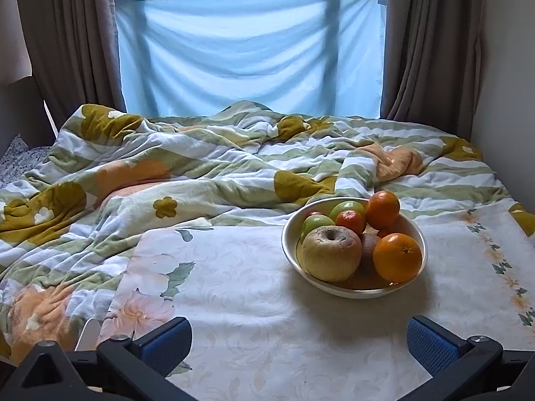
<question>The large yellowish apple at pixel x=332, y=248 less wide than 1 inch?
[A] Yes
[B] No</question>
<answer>B</answer>
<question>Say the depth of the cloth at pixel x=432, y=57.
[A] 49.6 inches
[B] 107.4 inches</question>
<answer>A</answer>
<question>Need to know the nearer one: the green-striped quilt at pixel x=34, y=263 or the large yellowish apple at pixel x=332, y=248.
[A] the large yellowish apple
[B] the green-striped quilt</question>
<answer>A</answer>
